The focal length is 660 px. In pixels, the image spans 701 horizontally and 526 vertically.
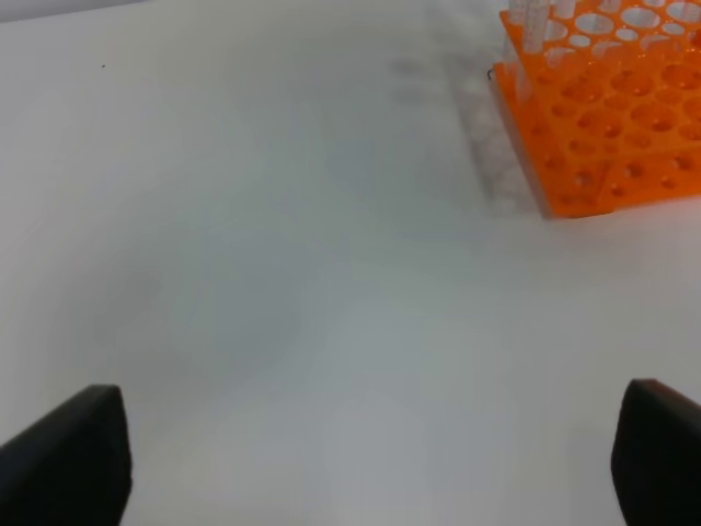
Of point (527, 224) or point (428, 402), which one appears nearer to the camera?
point (428, 402)

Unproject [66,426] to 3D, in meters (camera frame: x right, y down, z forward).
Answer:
(-0.045, 0.024, 0.103)

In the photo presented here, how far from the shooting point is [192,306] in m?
0.39

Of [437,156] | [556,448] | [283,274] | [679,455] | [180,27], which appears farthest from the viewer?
[180,27]

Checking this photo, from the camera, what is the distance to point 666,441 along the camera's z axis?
0.11 m

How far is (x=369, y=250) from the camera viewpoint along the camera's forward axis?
0.42 m

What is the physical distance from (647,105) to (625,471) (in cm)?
35.4

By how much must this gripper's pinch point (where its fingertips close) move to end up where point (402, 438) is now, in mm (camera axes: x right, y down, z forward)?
(20, 58, 218)

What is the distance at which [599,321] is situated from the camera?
386mm

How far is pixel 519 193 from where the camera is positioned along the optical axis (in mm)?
450

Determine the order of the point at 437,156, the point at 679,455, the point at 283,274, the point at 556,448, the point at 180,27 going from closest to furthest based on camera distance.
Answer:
the point at 679,455
the point at 556,448
the point at 283,274
the point at 437,156
the point at 180,27

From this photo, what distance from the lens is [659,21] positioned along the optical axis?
0.47 m

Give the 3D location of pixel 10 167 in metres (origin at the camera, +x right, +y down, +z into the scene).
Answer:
(-0.241, -0.069, 0.467)

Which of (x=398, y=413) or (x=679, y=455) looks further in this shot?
(x=398, y=413)

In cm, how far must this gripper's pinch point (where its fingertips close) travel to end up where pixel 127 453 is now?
4.7

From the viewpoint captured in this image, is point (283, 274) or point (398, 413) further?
point (283, 274)

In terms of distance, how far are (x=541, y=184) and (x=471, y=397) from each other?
0.17 meters

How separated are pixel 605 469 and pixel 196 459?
0.20 meters

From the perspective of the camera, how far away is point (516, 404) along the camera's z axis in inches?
13.90

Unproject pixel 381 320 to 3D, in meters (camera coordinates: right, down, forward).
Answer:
(0.014, 0.031, 0.386)

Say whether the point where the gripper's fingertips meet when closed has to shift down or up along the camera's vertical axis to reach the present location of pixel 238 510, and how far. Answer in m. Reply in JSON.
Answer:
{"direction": "down", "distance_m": 0.086}

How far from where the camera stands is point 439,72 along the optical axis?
0.53 m

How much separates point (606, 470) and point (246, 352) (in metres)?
0.20

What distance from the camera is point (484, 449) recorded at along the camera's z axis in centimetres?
33.8

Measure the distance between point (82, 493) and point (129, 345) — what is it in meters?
0.28

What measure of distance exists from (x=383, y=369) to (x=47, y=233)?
0.23 m

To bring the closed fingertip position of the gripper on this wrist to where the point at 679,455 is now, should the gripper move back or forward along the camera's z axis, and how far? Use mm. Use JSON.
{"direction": "back", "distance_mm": 22}
